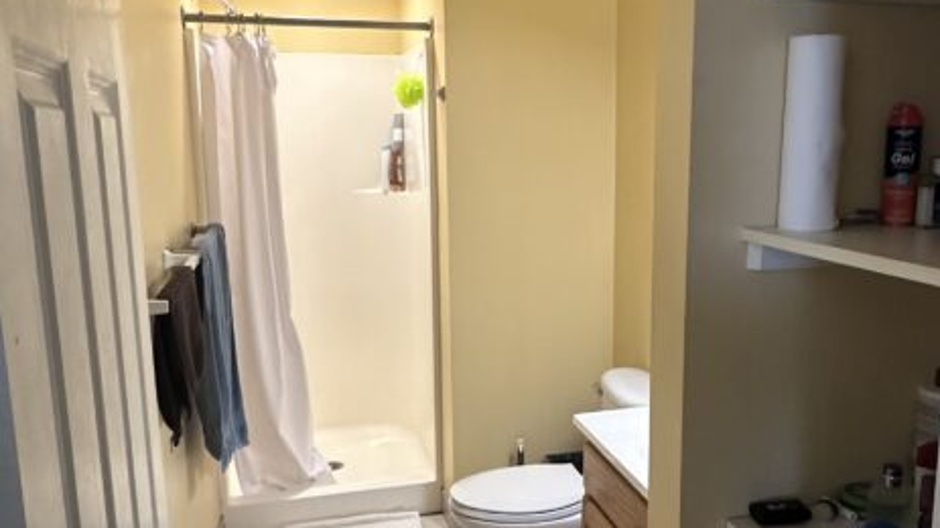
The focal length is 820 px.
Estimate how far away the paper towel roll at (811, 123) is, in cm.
119.3
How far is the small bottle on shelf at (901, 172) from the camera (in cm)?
120.6
